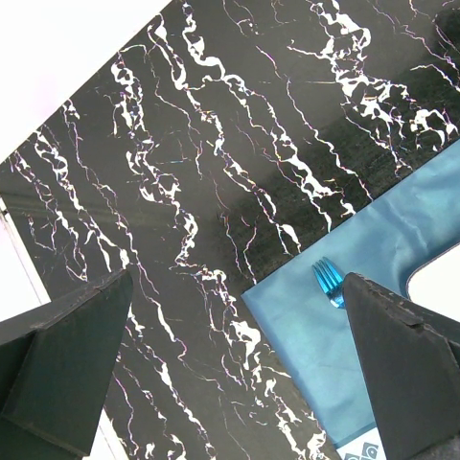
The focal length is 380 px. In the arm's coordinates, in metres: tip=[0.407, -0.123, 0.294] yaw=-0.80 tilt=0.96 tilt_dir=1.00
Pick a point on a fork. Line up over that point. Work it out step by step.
Fork: pixel (329, 277)
Where the gripper would land: (318, 265)
Gap right in the image ≈ 0.012 m
Gap up in the image ≈ -0.013 m
Image right, in the arm's axes = (cos(yaw), sin(yaw)) = (cos(-0.80), sin(-0.80)) = (0.697, -0.717)
Image up, in the arm's axes = (-sin(yaw), cos(yaw)) = (0.717, 0.697)
Move = gap right * image right + gap up * image up = 0.012 * (0.697, -0.717) + (-0.013) * (0.717, 0.697) = (-0.001, -0.018) m
Target = tip + move = (0.407, -0.123) + (-0.001, -0.018) = (0.406, -0.141) m
Length of the move = sqrt((-0.001)^2 + (-0.018)^2) = 0.018 m
Already lined up (within 0.02 m)? 0.018 < 0.02, so yes
